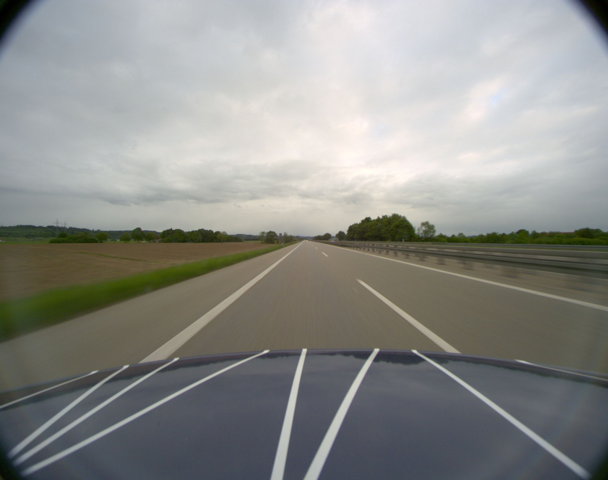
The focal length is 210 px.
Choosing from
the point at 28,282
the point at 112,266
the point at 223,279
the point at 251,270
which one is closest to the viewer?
the point at 223,279

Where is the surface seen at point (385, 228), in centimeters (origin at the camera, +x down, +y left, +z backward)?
(-462, -2700, -7162)

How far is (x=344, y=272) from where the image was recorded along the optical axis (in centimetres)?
1067

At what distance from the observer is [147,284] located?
23.7 ft

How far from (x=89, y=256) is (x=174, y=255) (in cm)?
1387

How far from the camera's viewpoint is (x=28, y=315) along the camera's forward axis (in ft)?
14.5

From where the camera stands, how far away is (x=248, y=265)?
14701mm

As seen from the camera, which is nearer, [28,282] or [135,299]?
[135,299]

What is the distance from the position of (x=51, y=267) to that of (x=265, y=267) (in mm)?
32150

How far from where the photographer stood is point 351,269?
11.5m

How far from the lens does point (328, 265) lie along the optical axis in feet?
44.0

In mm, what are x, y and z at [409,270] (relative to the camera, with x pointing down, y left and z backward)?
(1403, -5136, -10510)

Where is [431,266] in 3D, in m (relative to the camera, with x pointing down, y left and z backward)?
(1.35, -7.04, -11.93)

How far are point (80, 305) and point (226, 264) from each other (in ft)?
28.5

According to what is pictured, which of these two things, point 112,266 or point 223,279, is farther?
point 112,266

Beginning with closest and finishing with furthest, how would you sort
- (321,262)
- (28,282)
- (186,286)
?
1. (186,286)
2. (321,262)
3. (28,282)

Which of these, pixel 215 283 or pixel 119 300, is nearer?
pixel 119 300

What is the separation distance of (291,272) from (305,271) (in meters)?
0.85

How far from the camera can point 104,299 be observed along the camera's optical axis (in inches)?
222

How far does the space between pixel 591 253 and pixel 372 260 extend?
58.9 feet

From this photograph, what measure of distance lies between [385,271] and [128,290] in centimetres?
1027

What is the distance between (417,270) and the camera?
1038 centimetres

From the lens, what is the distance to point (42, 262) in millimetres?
32480
